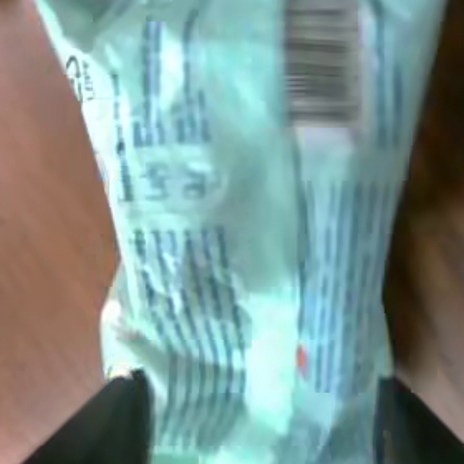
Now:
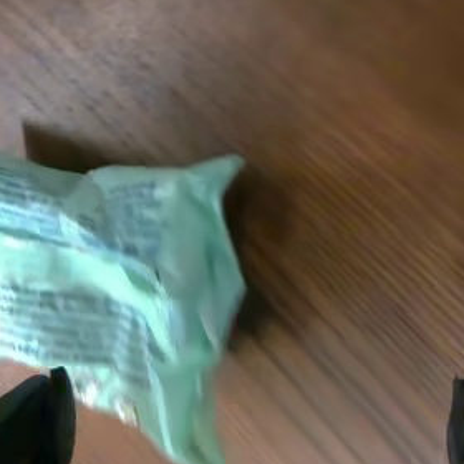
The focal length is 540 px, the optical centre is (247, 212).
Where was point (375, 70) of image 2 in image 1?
out of view
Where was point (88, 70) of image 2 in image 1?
out of view
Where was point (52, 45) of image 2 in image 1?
out of view
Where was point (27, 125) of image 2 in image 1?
hidden
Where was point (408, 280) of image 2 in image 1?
out of view
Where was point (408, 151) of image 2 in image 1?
out of view
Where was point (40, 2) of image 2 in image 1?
out of view
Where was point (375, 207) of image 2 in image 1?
out of view
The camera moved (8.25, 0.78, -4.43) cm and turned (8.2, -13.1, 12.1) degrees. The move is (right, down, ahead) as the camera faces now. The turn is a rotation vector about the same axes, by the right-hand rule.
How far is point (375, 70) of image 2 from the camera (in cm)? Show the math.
Same point in image 1: out of view, so can't triangulate
Depth by eye: about 11.2 cm
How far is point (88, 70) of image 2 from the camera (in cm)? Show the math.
Same point in image 1: out of view, so can't triangulate
Depth by eye: about 15.7 cm
